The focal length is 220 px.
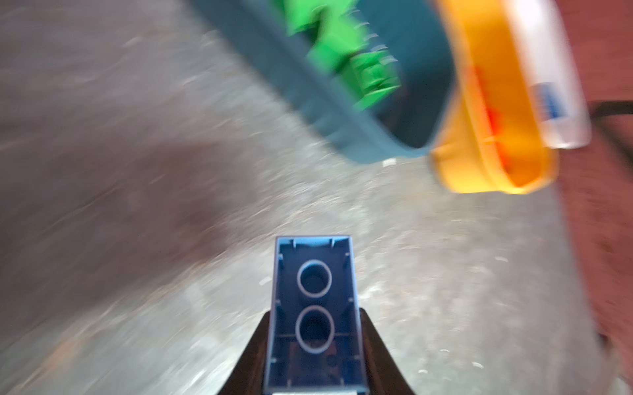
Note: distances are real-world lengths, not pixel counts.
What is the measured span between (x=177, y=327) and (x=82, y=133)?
0.123m

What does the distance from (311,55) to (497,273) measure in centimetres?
36.4

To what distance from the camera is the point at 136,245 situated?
0.443 ft

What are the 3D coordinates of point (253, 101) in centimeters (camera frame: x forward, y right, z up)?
(18.4, -5.0, 7.3)

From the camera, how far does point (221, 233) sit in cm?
15.8

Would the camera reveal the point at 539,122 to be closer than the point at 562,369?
Yes

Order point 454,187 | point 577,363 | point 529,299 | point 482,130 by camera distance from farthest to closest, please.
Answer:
point 577,363
point 529,299
point 454,187
point 482,130

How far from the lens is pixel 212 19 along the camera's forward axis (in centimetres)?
15.9

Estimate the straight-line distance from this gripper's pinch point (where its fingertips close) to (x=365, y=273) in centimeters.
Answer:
12.7

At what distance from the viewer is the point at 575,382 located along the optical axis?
1.202 ft

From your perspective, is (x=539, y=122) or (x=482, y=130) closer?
(x=482, y=130)

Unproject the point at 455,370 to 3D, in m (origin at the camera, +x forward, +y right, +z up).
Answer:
(0.245, 0.156, -0.180)

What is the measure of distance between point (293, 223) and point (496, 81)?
14.11 inches

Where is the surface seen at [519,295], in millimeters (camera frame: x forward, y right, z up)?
(330, 305, -138)

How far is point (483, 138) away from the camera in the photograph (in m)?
0.218

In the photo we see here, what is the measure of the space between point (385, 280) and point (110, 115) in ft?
0.811

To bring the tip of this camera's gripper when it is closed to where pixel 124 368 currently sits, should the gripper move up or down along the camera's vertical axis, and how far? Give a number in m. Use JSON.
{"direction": "down", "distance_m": 0.039}

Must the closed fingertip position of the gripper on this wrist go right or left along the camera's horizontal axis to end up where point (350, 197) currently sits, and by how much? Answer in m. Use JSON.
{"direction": "right", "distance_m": 0.036}

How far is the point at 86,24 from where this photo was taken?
0.462ft

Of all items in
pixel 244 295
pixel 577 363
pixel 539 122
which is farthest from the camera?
pixel 577 363

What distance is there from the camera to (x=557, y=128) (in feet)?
1.273

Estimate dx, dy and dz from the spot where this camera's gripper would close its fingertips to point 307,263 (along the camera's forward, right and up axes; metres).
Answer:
(-0.013, -0.002, 0.028)

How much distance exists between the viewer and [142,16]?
15.6 centimetres

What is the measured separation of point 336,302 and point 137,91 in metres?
0.175

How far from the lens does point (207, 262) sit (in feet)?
0.497

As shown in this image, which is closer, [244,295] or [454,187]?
[244,295]

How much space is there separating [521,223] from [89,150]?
536 millimetres
